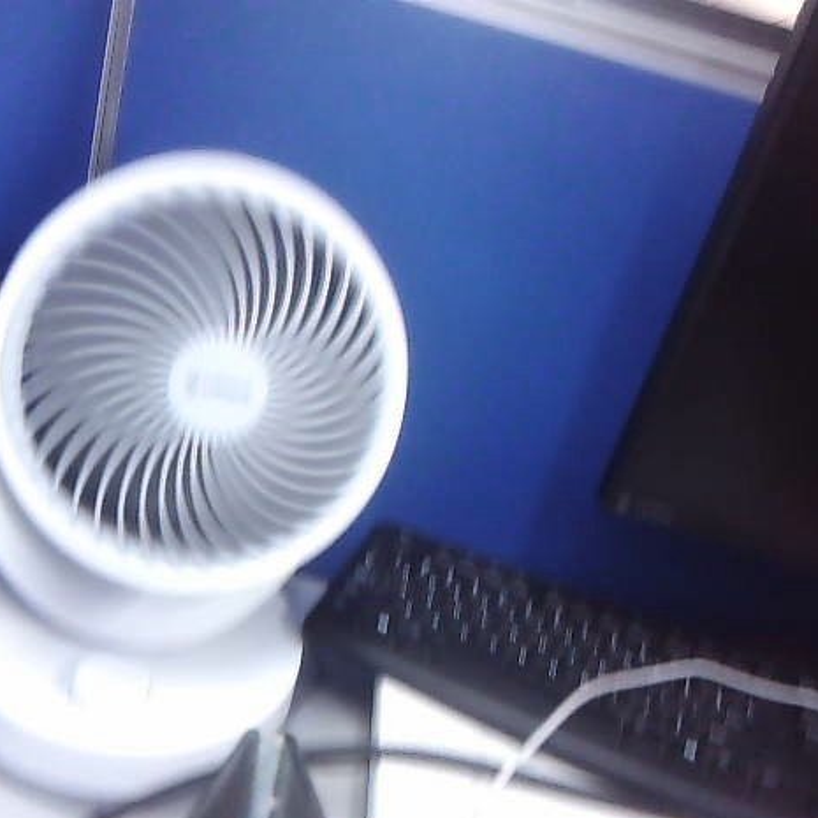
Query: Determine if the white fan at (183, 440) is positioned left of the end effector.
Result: yes
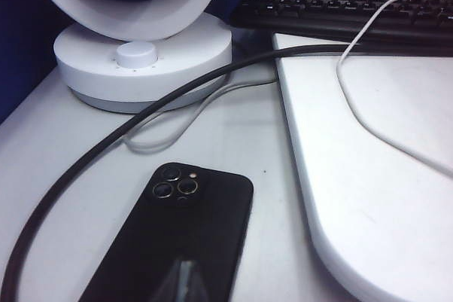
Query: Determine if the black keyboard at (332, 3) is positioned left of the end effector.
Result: no
